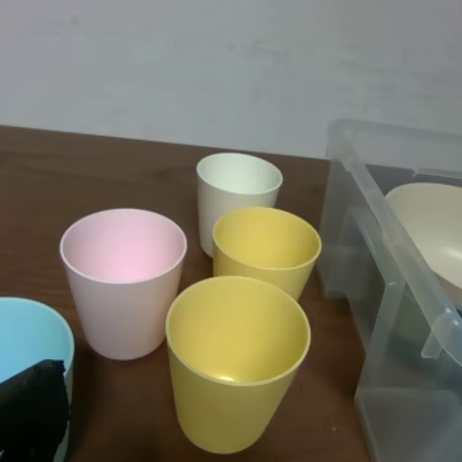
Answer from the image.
Which direction, right or left, would the pink cup located at 122,245 need to go to end up on the other side of the white cup located at 239,179 as seen by the camera?
A) left
B) right

B

Printed on a clear overhead transparency and flipped over, which side of the white cup located at 239,179 would the pink cup located at 122,245 show up on, left or right?
A) right
B) left

A

